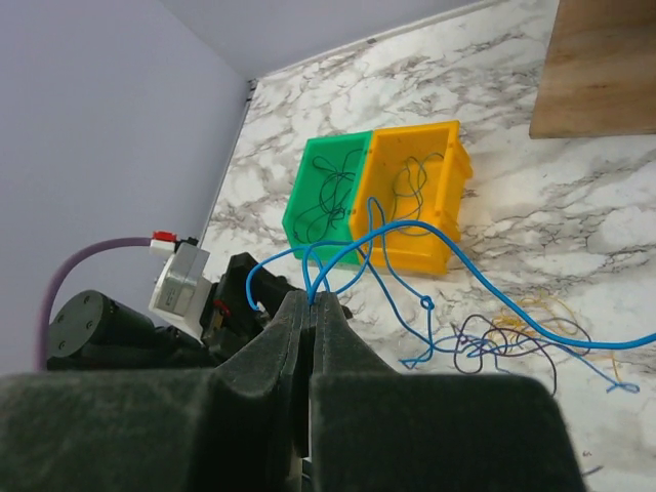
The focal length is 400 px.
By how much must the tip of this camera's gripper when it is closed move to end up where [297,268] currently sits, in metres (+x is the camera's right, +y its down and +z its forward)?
(-0.047, 0.012, 0.503)

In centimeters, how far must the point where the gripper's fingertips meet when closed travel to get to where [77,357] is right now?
25.1

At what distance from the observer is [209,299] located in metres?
0.335

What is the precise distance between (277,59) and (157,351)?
2.455ft

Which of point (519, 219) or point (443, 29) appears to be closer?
point (519, 219)

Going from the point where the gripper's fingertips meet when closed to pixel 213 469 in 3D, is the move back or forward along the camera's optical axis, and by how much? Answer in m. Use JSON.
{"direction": "back", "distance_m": 0.110}

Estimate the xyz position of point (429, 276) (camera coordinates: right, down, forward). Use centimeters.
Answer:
(12.7, 3.6, 51.5)

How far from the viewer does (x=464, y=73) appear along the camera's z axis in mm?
598

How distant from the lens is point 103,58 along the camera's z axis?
2.390 ft

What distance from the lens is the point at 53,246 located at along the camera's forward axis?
676 millimetres

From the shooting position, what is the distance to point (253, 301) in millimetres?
390

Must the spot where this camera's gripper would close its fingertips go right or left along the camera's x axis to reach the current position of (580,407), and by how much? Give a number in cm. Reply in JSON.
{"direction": "right", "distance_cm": 24.4}

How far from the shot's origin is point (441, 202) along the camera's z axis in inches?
17.90

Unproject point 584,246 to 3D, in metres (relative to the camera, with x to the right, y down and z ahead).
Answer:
(0.271, -0.002, 0.426)

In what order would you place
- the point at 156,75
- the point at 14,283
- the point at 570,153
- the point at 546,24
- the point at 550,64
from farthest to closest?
the point at 156,75, the point at 14,283, the point at 546,24, the point at 550,64, the point at 570,153

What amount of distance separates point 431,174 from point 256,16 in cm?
50.8

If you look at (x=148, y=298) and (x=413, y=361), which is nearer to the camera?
(x=413, y=361)

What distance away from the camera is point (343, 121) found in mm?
714

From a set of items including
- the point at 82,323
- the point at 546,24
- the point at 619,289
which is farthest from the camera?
the point at 546,24

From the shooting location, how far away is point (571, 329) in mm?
406

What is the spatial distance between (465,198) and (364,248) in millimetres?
148

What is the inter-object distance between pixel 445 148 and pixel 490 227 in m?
0.119

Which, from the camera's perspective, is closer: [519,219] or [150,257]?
[519,219]

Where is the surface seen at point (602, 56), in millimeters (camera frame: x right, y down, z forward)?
(323, -228, 473)

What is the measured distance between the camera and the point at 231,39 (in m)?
0.866

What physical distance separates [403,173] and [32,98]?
1.999 ft

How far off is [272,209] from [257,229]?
0.147 feet
